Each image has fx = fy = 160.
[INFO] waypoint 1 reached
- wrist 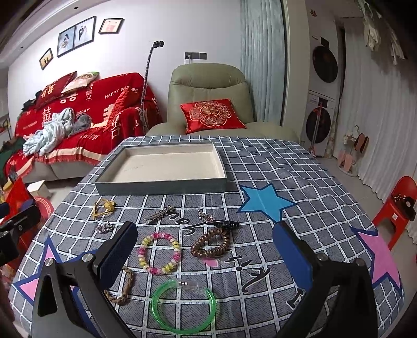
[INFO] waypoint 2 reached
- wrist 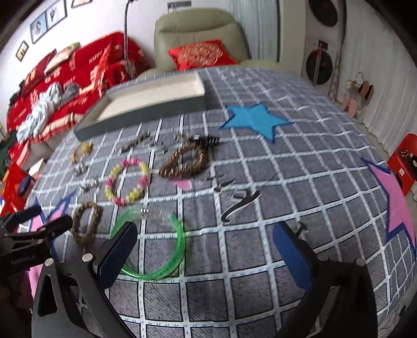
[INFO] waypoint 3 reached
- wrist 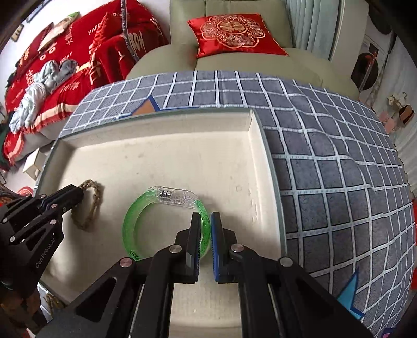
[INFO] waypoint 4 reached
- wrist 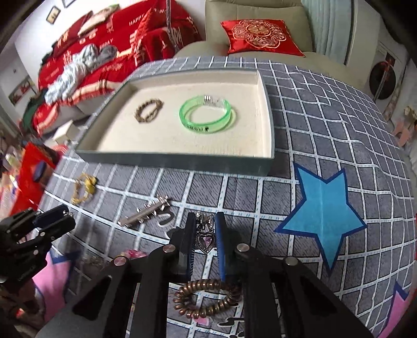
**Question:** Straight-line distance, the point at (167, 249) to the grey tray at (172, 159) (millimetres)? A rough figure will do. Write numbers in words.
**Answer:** one hundred thirteen millimetres

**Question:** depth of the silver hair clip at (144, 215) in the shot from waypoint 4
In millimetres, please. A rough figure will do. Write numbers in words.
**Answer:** one hundred sixty-four millimetres

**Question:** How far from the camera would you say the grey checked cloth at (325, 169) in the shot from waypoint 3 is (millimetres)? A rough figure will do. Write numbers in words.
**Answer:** one hundred fifty millimetres

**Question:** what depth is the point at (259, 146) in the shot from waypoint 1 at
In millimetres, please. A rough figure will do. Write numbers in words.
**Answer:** five hundred sixty-seven millimetres

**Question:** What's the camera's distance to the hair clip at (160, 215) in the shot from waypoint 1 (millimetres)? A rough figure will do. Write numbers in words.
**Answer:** two hundred sixty-seven millimetres

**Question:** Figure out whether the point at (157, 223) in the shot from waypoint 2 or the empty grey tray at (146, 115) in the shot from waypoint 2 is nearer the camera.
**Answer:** the point at (157, 223) in the shot from waypoint 2

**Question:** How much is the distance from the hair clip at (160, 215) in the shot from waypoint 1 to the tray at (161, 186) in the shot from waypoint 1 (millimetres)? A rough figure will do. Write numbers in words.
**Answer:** sixty-five millimetres

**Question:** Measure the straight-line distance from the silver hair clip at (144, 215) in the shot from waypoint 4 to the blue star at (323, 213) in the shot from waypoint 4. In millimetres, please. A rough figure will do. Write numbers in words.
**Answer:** one hundred ninety-eight millimetres

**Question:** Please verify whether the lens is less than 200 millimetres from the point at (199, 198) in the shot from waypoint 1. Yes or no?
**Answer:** no

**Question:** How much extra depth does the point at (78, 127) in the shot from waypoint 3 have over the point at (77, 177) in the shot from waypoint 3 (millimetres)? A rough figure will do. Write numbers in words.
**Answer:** fifty-seven millimetres

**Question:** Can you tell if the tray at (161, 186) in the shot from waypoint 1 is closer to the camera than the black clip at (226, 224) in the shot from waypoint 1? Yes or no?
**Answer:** no

